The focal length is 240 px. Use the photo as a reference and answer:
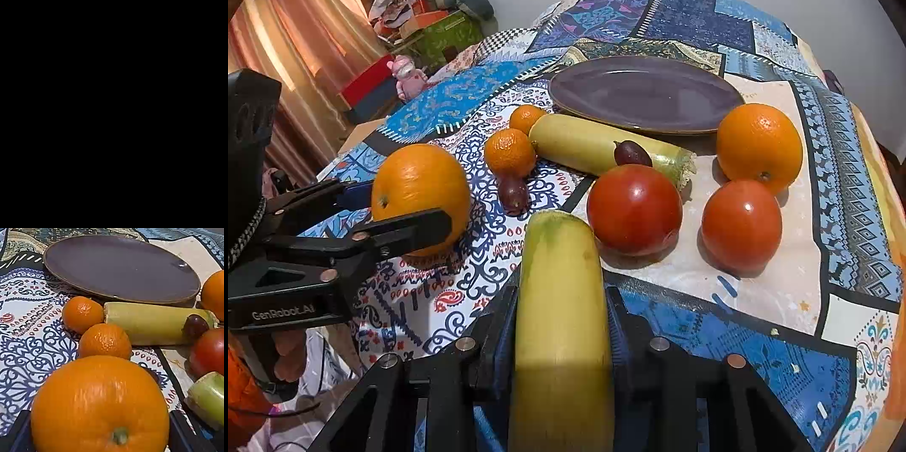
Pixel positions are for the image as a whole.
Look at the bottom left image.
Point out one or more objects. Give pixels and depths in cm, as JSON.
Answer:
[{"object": "big orange", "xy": [100, 423], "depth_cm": 8.5}]

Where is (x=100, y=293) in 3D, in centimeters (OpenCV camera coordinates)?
(-1.0, -4.2, 21.1)

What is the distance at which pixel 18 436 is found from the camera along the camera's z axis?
8.6cm

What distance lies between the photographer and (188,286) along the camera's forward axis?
26.7 centimetres

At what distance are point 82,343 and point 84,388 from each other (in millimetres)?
72

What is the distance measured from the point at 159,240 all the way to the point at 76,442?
38.2 centimetres

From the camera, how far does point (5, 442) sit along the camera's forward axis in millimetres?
82

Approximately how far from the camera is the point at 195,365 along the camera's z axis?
17.8 centimetres

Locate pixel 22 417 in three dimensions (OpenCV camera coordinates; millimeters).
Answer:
(-41, 36, 99)

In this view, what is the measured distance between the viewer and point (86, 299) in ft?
0.614

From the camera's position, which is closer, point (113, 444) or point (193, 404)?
point (113, 444)

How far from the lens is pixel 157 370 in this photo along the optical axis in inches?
7.25

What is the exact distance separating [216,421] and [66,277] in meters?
0.190

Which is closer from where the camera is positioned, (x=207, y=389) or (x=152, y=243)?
(x=207, y=389)

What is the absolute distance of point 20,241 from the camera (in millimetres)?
302

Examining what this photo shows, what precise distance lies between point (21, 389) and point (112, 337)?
0.071 m

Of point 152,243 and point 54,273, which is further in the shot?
point 152,243

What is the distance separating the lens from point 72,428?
0.276 ft
